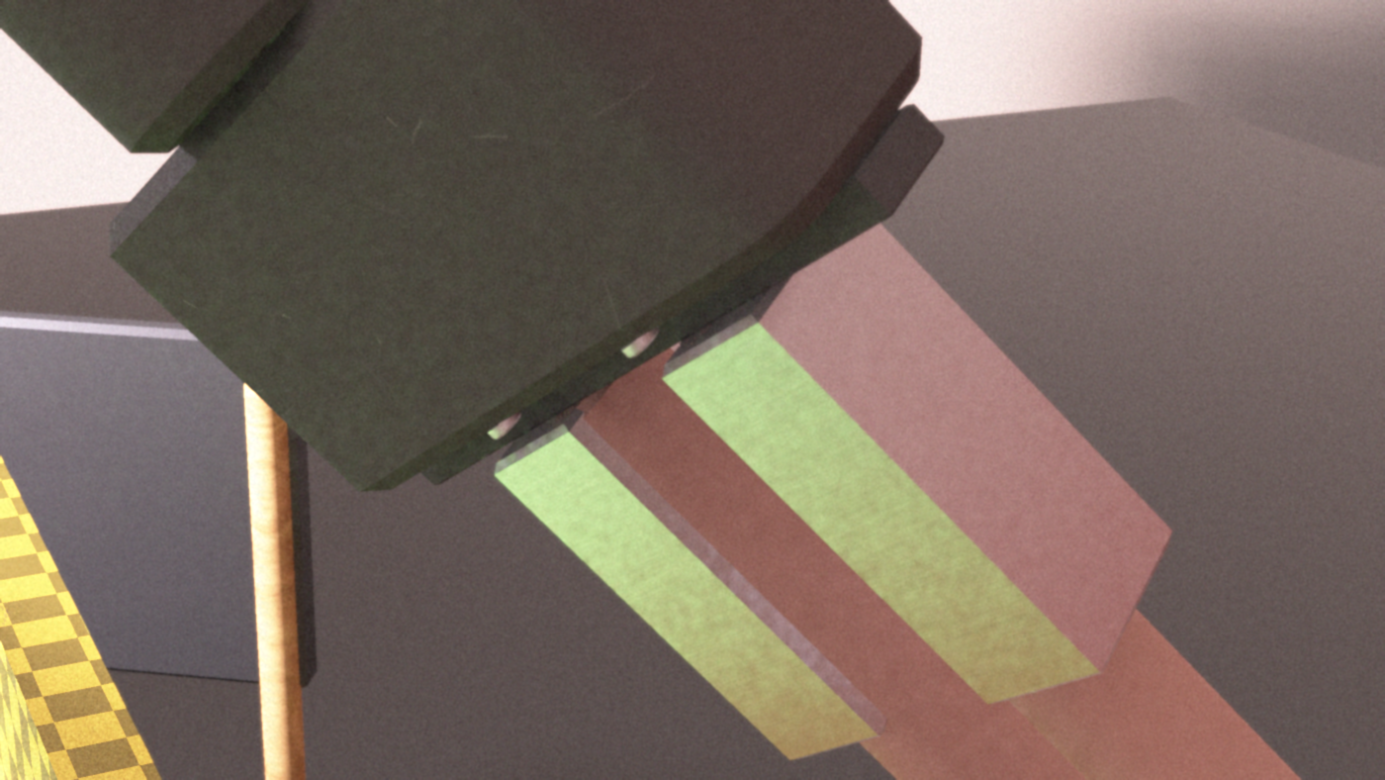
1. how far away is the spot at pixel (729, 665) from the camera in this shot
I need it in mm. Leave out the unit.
297
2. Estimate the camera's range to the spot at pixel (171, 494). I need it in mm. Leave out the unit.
1486
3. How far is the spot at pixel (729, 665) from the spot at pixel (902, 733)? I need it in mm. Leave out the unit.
25
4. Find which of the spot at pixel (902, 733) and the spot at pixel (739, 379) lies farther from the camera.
spot at pixel (902, 733)
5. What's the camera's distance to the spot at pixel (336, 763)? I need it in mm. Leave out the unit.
2567
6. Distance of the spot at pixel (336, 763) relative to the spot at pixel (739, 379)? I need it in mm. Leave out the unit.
2396
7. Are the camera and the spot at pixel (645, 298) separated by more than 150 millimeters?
Yes.
